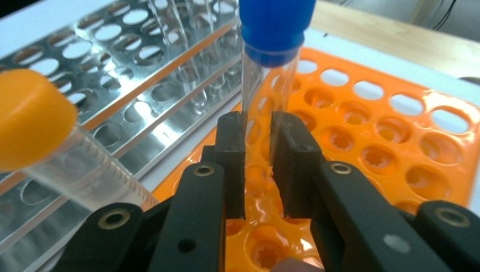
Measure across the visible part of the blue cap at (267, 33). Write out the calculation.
Real size ≈ 1.4 cm
Opposite edges: (241, 33), (302, 33)
Size in pixels = 302 - 241 = 61 px
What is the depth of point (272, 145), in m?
0.09
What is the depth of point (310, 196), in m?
0.08
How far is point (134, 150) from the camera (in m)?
0.18
